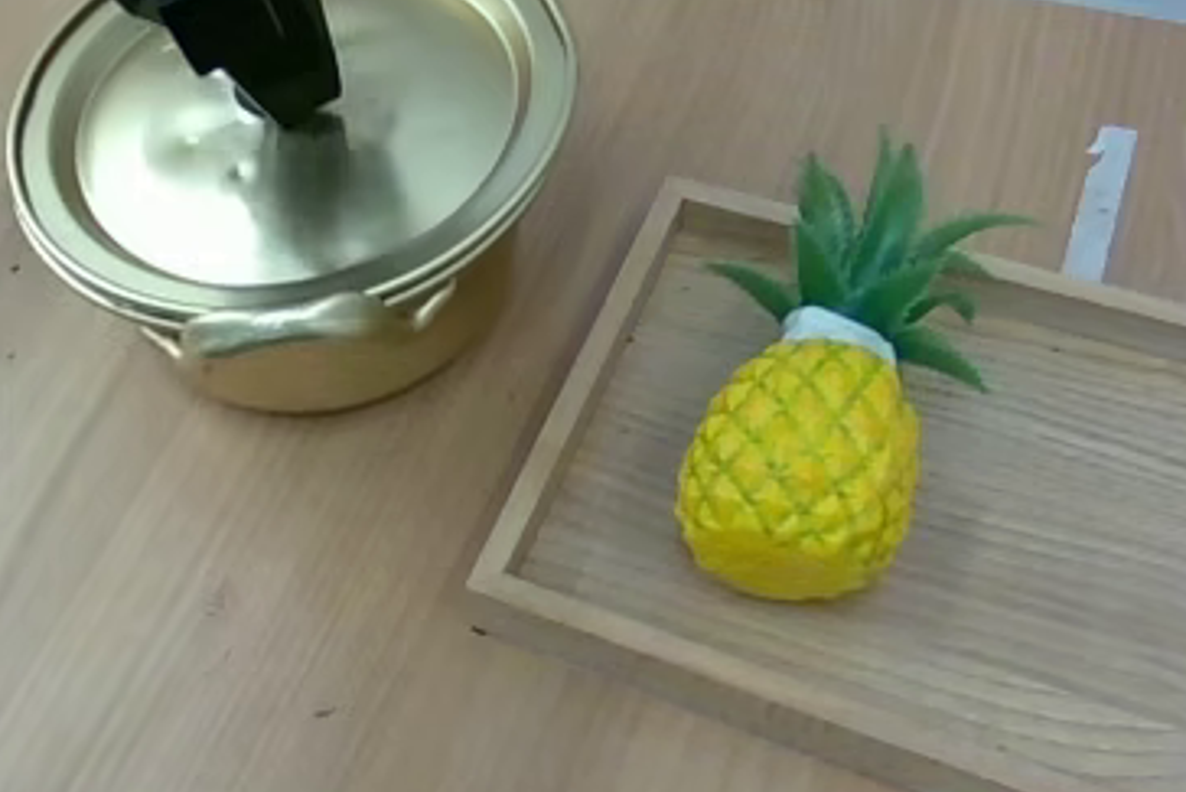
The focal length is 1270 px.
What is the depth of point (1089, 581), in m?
0.339
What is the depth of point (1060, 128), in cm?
43.0
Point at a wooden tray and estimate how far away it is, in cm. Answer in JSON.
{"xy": [1148, 643], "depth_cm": 32.9}
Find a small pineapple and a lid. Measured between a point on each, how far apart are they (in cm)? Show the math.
Small pineapple: at (793, 497), depth: about 30.1 cm
Lid: at (180, 206), depth: about 36.0 cm
Offset across the image: about 17.8 cm
Depth offset = 36.0 - 30.1 = 5.9 cm
Distance = sqrt(offset across the image^2 + depth offset^2) = sqrt(17.8^2 + 5.9^2) = 18.8 cm
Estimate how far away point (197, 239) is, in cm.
35.5
